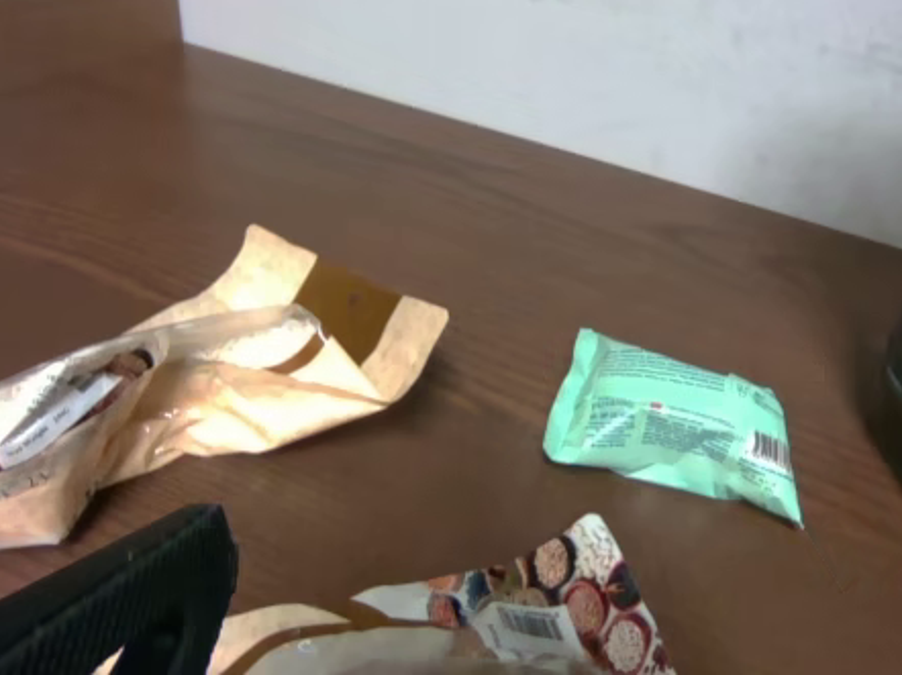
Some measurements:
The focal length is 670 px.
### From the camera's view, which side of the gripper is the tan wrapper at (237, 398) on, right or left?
left

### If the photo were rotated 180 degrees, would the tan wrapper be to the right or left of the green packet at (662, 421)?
right

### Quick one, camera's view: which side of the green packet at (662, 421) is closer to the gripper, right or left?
left

